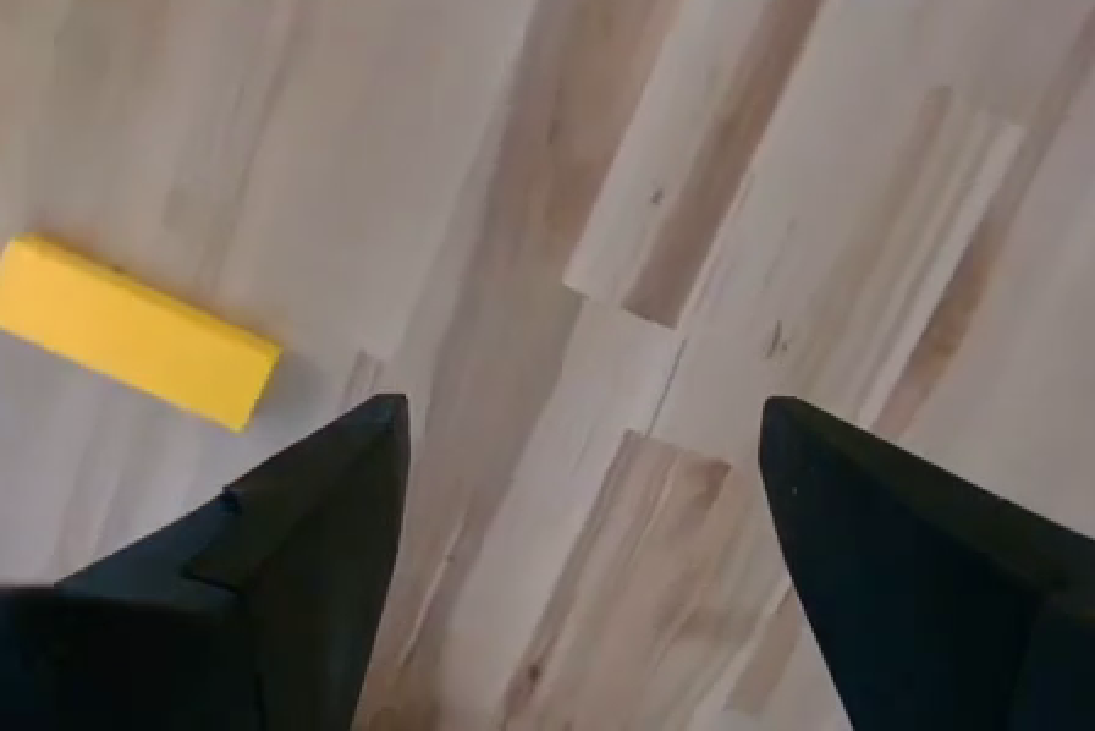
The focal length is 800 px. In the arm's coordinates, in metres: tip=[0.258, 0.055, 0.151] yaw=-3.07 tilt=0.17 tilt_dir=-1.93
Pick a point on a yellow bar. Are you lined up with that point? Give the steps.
Yellow bar: pixel (128, 328)
Where the gripper would land: (526, 261)
Gap right in the image ≈ -0.129 m
Gap up in the image ≈ -0.018 m
Image right, in the arm's axes = (cos(yaw), sin(yaw)) = (cos(-3.07), sin(-3.07)) = (-0.997, -0.072)
Image up, in the arm's axes = (-sin(yaw), cos(yaw)) = (0.072, -0.997)
Move = gap right × image right + gap up × image up = -0.129 × (-0.997, -0.072) + (-0.018) × (0.072, -0.997) = (0.127, 0.027) m
New position = tip + move = (0.258, 0.055) + (0.127, 0.027) = (0.385, 0.082) m
Distance to move = √(0.127² + 0.027²) = 0.130 m
Lined up (within 0.02 m)? 0.130 ≥ 0.02, so no
